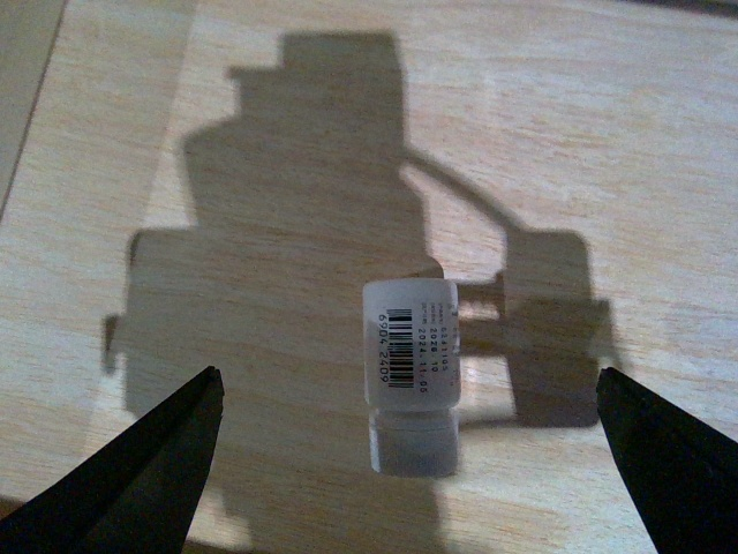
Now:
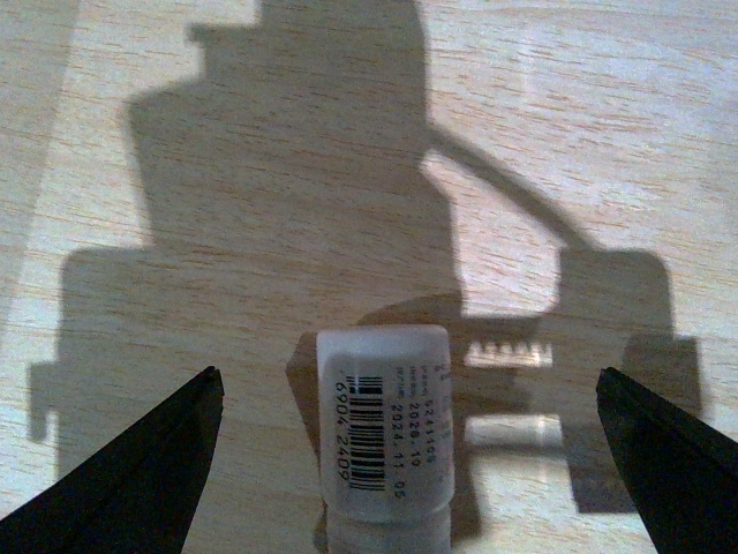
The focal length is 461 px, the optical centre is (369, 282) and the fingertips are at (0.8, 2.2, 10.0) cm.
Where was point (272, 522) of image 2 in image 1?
[325, 433]
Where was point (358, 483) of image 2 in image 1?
[394, 383]
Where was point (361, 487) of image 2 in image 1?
[397, 386]
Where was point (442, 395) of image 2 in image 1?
[453, 325]
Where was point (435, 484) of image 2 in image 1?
[447, 386]
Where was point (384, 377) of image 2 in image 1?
[413, 309]
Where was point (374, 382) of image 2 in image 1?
[406, 312]
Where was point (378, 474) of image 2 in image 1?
[409, 376]
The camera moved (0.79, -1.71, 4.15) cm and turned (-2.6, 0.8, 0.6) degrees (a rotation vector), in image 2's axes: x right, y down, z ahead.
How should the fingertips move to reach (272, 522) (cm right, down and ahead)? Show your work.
Match in image 1: (325, 433)
Lens distortion: small
Without the rotation = (325, 433) rotated by (2.6, -0.8, -0.6) degrees = (321, 411)
Disparity in y = 411 - 522 = -111 px
Pixels from centre = 411 - 282 = 129 px
Depth = (focal length * move down - pixels from centre * move ahead) / disparity = (461 * (-1.71) - 129 * 4.15) / (-111) = (-788.31 - 535.35) / (-111) = -1323.66 / (-111) = 11.9 cm
Right of the camera = (x - centre x) * depth / focal length = (272 - 369) * 11.9 / 461 = -2.5 cm
Down from the camera = (y - centre y) * depth / focal length = (522 - 282) * 11.9 / 461 = 6.2 cm
Offset = (right, down, depth) - fingertips = (-2.5, 6.2, 11.9) - (0.8, 2.2, 10.0) = (-3.3, 4.0, 1.9) cm
Between the fingers? no
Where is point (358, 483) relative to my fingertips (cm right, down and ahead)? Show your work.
Match in image 1: (394, 383)
Lens distortion: small
Without the rotation = (394, 383) rotated by (2.6, -0.8, -0.6) degrees = (388, 361)
Disparity in y = 361 - 483 = -122 px
Pixels from centre = 361 - 282 = 79 px
Depth = (focal length * move down - pixels from centre * move ahead) / disparity = (461 * (-1.71) - 79 * 4.15) / (-122) = (-788.31 - 327.85) / (-122) = -1116.16 / (-122) = 9.1 cm
Right of the camera = (x - centre x) * depth / focal length = (358 - 369) * 9.1 / 461 = -0.2 cm
Down from the camera = (y - centre y) * depth / focal length = (483 - 282) * 9.1 / 461 = 4.0 cm
Offset = (right, down, depth) - fingertips = (-0.2, 4.0, 9.1) - (0.8, 2.2, 10.0) = (-1.0, 1.8, -0.9) cm
Between the fingers? maybe
